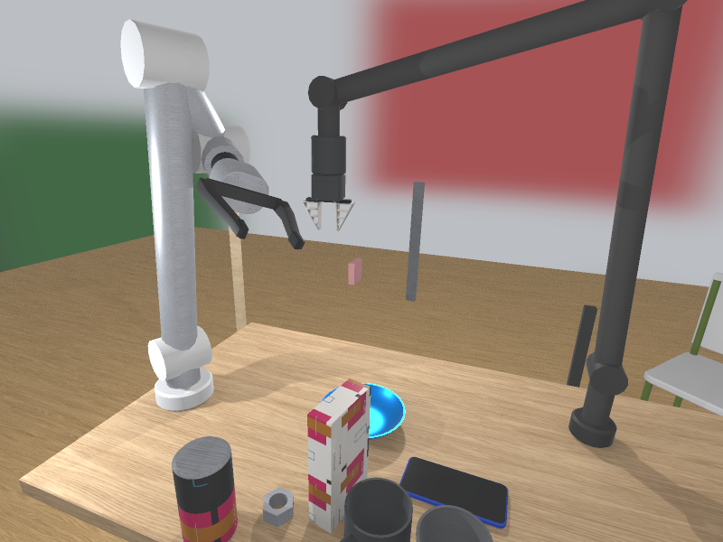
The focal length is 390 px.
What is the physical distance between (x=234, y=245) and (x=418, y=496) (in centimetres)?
152.1

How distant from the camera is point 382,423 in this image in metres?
0.700

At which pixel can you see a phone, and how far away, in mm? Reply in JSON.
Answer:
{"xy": [456, 490], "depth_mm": 562}

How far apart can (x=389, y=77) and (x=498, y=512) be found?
0.667m

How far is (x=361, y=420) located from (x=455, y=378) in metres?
0.388

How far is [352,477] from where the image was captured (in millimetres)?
526

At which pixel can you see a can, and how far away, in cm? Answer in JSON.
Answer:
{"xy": [205, 490], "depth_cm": 44.5}

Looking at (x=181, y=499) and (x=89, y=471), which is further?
(x=89, y=471)

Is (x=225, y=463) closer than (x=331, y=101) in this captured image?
Yes

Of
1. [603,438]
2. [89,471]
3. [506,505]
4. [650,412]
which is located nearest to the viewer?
[506,505]

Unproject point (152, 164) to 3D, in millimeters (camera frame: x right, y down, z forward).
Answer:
(-305, -155, 571)

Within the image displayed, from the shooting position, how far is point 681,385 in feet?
5.114

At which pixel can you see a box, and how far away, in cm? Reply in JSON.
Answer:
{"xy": [337, 451], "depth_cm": 47.6}

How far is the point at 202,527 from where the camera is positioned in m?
0.459

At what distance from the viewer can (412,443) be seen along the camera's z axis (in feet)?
2.162

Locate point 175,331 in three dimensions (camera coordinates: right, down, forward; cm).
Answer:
(-32.5, 10.7, 68.5)

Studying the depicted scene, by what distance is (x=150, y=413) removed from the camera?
2.342ft

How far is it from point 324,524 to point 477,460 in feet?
0.873

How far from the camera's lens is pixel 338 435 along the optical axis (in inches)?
18.51

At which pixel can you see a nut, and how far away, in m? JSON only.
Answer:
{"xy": [281, 513], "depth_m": 0.507}

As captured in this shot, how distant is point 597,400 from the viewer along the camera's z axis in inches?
25.65
